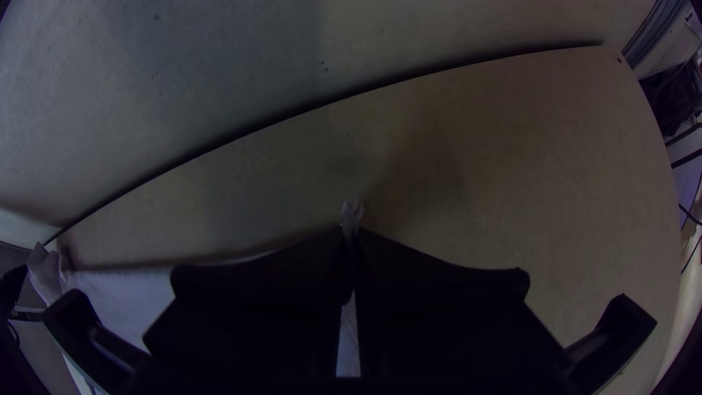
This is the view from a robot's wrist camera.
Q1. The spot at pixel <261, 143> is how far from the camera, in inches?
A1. ~5.6 inches

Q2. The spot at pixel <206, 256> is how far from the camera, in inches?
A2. ~5.1 inches

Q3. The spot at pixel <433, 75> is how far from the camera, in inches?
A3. ~5.4 inches

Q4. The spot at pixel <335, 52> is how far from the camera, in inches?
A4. ~4.9 inches

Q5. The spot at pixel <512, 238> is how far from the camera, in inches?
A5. ~4.2 inches

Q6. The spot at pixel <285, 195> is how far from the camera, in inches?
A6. ~5.2 inches

